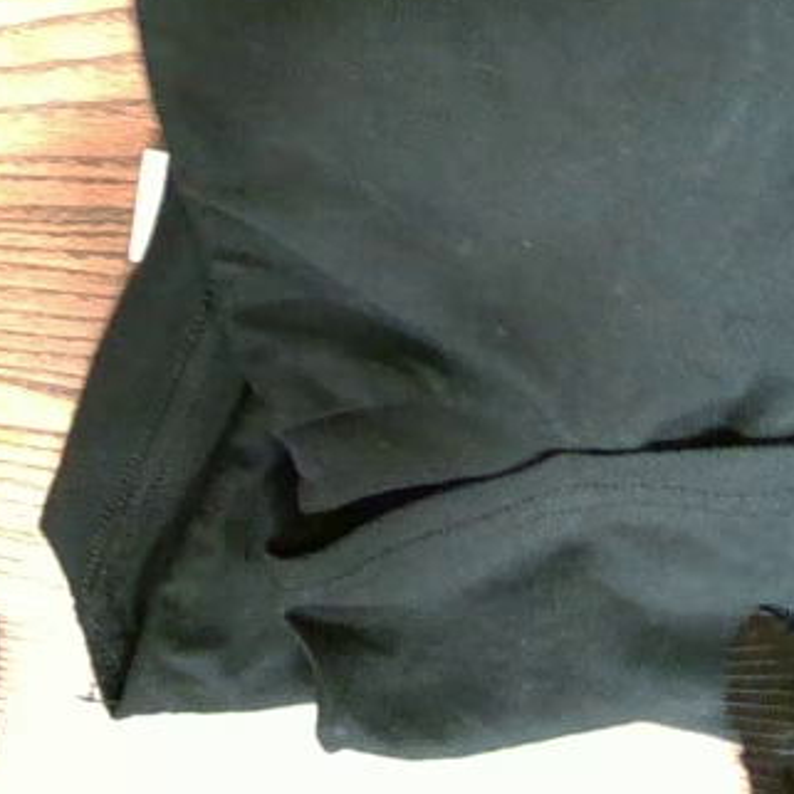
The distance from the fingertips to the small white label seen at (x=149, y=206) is 12cm.
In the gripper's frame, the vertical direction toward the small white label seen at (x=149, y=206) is up.
